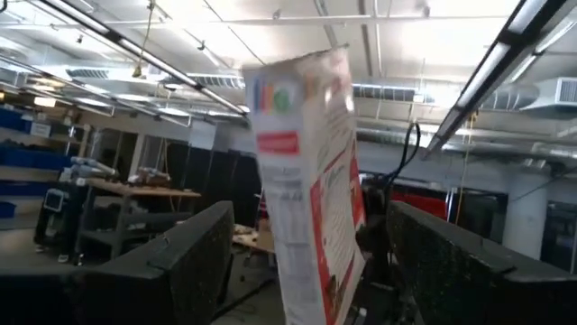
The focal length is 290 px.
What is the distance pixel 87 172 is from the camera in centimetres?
360.8

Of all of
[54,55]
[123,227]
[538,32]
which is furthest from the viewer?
[54,55]

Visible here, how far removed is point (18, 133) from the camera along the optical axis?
465.3 cm

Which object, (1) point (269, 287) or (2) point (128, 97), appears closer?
(1) point (269, 287)

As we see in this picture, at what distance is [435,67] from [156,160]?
181.98 inches

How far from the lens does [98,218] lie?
3.644 meters

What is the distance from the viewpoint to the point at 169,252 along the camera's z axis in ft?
0.216

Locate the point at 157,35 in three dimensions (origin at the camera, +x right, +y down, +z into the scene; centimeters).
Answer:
(-186.0, -180.6, 404.8)

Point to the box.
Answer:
(310, 181)

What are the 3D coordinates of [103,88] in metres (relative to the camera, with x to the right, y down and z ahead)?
(-3.341, -1.358, 5.164)

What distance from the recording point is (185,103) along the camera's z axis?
5.334 metres

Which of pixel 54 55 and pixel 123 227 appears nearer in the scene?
pixel 123 227

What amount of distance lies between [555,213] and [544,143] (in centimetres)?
115.9

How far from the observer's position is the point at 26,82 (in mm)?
5063

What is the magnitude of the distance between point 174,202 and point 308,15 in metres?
3.168

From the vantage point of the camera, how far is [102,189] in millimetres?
3575

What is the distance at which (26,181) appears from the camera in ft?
15.840

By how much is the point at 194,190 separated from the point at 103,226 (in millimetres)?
1546
